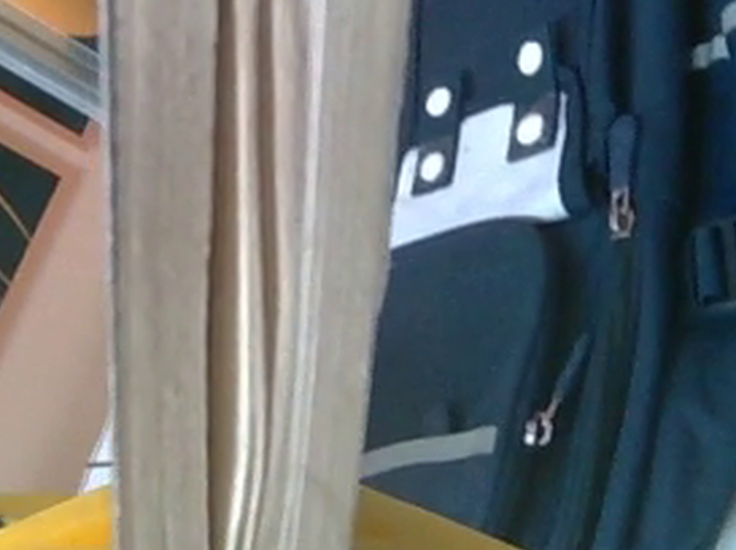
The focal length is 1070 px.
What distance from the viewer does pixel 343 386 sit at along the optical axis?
0.053 meters

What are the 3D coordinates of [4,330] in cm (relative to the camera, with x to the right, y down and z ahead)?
(-30.8, 4.9, 88.1)

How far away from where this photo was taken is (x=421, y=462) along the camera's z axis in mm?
400

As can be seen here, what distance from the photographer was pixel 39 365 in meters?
0.891

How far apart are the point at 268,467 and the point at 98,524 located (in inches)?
1.28

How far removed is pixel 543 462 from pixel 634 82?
0.482ft

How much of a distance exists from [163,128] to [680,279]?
344 millimetres

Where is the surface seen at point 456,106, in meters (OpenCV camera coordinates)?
(0.040, -0.078, 0.498)

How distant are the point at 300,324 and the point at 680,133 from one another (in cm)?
36.2

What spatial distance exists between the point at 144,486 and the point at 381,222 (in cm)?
1.7

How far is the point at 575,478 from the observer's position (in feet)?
1.191

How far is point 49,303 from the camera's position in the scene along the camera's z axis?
0.908 meters

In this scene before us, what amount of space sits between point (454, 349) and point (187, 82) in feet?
1.227

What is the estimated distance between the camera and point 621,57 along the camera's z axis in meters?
0.425

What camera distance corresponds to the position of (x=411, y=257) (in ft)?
1.554

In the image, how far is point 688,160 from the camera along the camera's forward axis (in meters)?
0.389

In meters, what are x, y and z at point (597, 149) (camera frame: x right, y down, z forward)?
(0.084, -0.048, 0.412)

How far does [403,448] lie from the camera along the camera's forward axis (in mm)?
412
